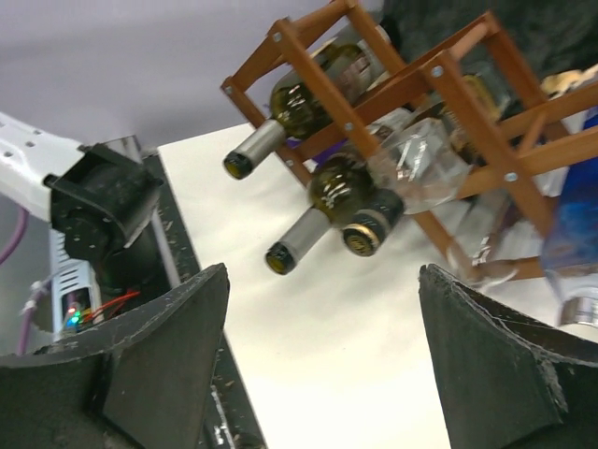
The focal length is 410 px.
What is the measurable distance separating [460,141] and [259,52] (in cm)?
21.6

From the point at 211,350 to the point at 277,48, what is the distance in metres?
0.329

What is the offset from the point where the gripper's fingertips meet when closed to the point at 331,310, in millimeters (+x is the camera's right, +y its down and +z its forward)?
(25, 72, 270)

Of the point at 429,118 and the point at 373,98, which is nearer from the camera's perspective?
the point at 429,118

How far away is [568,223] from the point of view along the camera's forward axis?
0.285m

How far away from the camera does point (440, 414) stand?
335mm

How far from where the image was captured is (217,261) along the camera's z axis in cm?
48.0

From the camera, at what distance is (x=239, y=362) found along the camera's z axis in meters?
0.385

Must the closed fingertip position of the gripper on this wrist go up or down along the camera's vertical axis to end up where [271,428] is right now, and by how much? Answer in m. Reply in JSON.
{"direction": "down", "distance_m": 0.154}

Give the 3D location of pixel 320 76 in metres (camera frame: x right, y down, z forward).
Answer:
(0.021, -0.137, 0.372)

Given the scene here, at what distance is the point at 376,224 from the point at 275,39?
0.205 m

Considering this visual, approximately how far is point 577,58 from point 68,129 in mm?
716

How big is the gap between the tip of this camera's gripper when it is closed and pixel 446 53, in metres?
0.234

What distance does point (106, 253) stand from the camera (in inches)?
15.03

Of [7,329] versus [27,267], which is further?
[27,267]

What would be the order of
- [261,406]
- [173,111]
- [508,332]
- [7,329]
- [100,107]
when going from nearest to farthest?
[508,332]
[261,406]
[7,329]
[100,107]
[173,111]

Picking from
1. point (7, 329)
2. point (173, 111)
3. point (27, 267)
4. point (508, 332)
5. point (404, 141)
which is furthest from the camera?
point (173, 111)

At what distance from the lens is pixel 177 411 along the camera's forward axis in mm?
101

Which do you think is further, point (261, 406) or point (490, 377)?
point (261, 406)

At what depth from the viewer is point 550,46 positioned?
17.56 inches

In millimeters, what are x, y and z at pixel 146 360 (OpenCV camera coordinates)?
(-31, 27, 83)

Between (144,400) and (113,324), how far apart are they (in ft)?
0.067

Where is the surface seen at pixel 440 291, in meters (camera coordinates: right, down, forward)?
(0.043, 0.020, 0.118)

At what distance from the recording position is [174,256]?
19.29 inches

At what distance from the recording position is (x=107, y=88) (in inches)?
24.83

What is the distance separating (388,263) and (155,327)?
39.4 centimetres

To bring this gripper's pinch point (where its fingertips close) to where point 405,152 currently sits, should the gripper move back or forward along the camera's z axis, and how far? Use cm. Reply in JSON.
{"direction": "forward", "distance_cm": 17.5}
